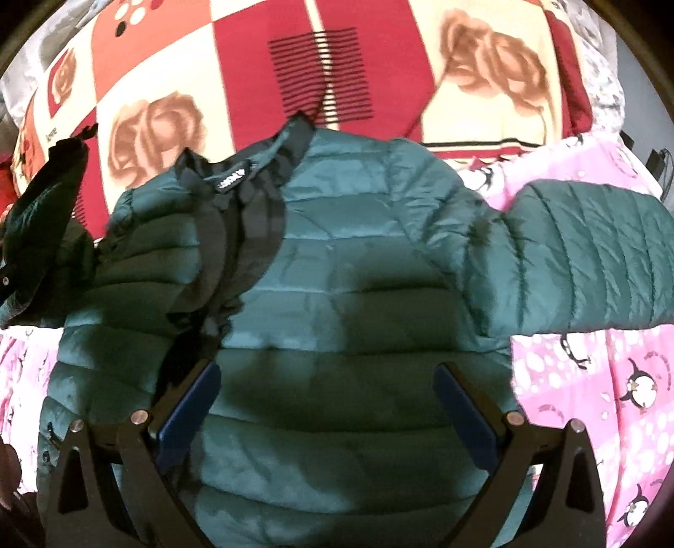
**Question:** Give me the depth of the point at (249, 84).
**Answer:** ~9.0 inches

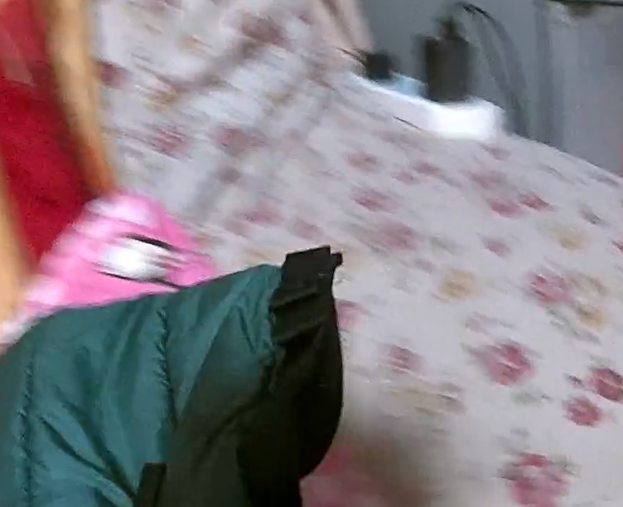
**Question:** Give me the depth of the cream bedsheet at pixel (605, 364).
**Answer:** ~8.5 inches

